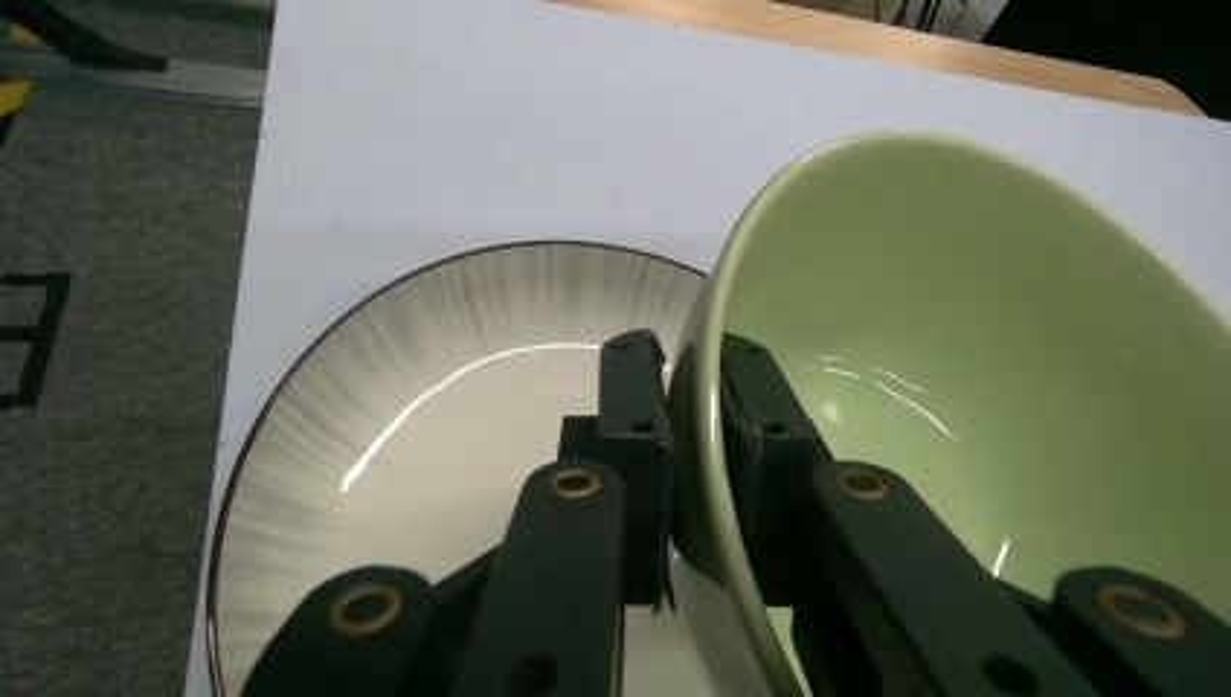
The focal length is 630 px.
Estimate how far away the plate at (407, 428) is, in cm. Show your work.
Physical size ≈ 14.3 cm
Edge pixels: (209, 655), (589, 244)
Apparent size = √((589 − 209)² + (655 − 244)²) = 560 px
Distance = focal length × physical size ÷ apparent size = 630 × 14.3 ÷ 560 = 16.1 cm
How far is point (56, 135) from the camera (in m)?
0.88
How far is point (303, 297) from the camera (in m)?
0.20
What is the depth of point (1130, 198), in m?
0.41
